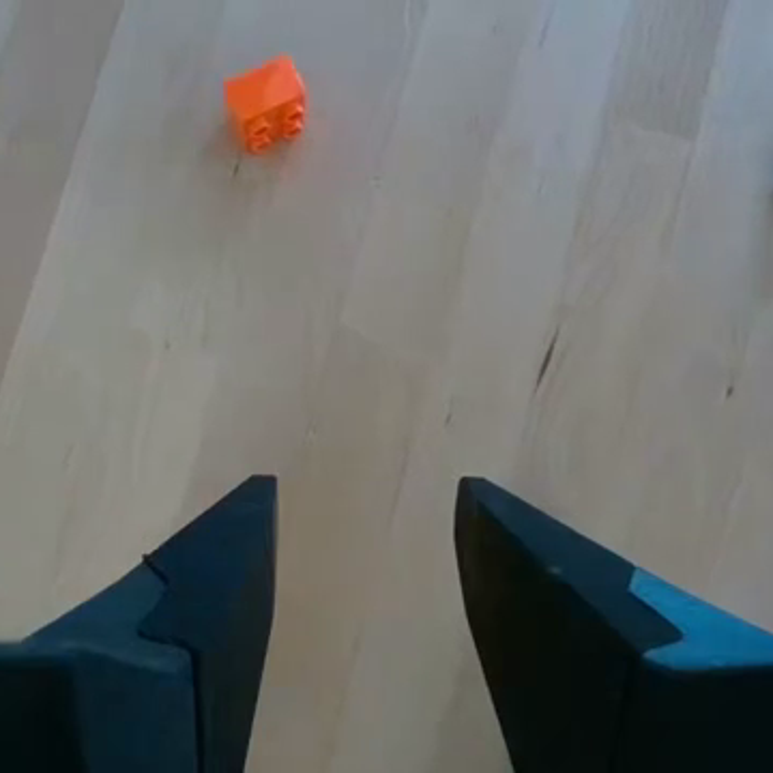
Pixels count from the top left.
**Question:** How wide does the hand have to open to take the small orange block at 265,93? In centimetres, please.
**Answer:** 3.5cm

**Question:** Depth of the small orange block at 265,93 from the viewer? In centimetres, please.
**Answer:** 31.1cm

